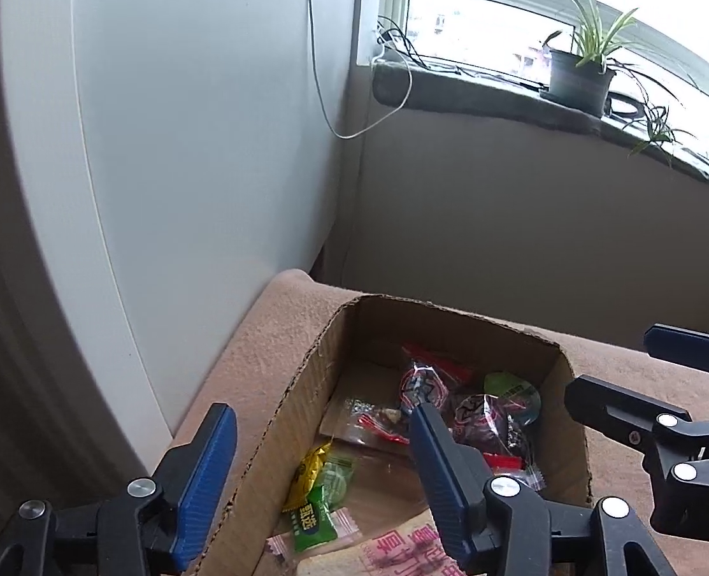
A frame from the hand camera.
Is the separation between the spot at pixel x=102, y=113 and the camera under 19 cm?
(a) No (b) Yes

(b) Yes

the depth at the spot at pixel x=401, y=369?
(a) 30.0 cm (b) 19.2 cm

(a) 30.0 cm

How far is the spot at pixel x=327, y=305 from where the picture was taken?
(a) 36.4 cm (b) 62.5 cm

(a) 36.4 cm

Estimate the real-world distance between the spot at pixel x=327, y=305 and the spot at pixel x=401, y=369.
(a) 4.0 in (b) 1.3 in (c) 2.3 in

(a) 4.0 in

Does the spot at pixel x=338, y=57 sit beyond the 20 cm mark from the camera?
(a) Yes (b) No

(a) Yes

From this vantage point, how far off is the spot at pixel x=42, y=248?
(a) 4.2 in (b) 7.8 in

(a) 4.2 in

